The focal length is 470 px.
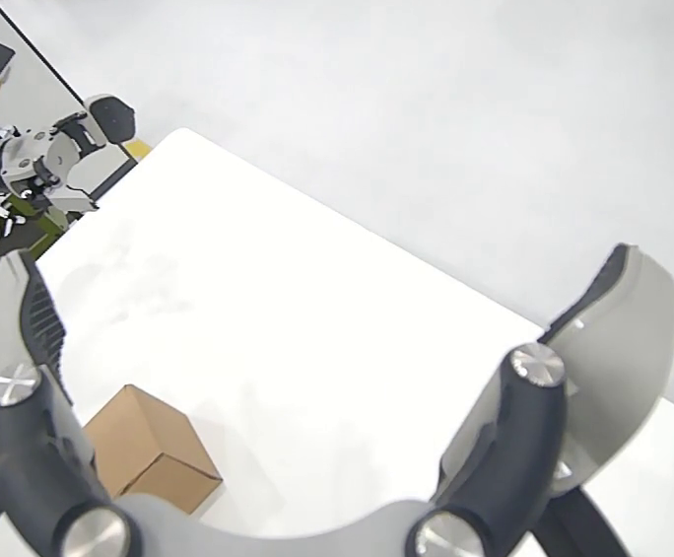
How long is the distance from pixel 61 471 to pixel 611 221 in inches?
46.69

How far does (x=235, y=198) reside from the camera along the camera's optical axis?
0.59 meters

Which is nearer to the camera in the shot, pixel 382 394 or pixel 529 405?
pixel 529 405

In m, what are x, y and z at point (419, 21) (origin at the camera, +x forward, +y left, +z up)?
(1.801, -0.338, 1.048)

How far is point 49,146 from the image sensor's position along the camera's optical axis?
0.43m

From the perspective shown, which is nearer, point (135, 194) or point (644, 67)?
point (135, 194)

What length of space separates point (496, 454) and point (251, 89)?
2173 mm

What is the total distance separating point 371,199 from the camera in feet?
4.50

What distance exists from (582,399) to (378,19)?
218.6 cm

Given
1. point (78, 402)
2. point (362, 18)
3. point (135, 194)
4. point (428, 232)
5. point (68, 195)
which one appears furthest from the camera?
point (362, 18)

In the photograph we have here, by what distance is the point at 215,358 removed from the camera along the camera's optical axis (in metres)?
0.47

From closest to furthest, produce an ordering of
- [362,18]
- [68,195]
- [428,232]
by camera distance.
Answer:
[68,195] < [428,232] < [362,18]

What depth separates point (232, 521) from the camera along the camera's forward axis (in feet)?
1.25

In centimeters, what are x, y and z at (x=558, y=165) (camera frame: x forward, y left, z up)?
(118.5, -55.8, 29.0)

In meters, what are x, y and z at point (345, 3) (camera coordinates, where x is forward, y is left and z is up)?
(2.143, -0.046, 1.353)

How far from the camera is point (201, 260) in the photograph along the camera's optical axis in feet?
1.83

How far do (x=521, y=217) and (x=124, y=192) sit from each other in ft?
2.94

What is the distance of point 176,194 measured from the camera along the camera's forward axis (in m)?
0.66

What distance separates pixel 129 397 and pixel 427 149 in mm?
1206

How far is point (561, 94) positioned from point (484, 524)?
1493 millimetres

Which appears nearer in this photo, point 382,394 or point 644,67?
point 382,394

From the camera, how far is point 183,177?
67.8 cm

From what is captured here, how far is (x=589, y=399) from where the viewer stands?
0.09 m
